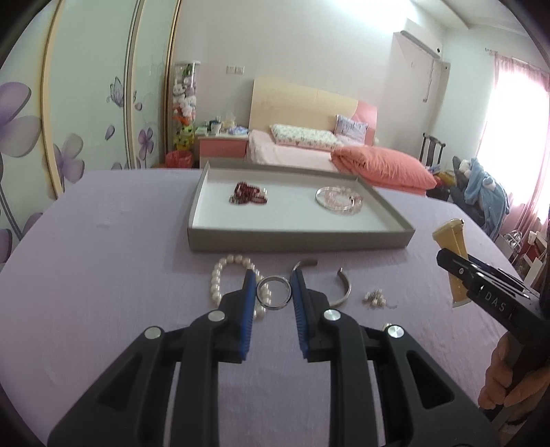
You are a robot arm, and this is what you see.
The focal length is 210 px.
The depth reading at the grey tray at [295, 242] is 24.4 centimeters.
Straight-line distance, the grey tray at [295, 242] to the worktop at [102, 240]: 25.3 centimeters.
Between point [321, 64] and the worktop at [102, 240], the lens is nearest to the worktop at [102, 240].
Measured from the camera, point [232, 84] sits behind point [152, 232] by 151.6 centimeters.
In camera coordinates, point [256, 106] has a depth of 187.8 centimeters.
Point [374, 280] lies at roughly 23.5 centimeters from the camera.
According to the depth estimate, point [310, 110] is 198.3 centimeters from the camera.
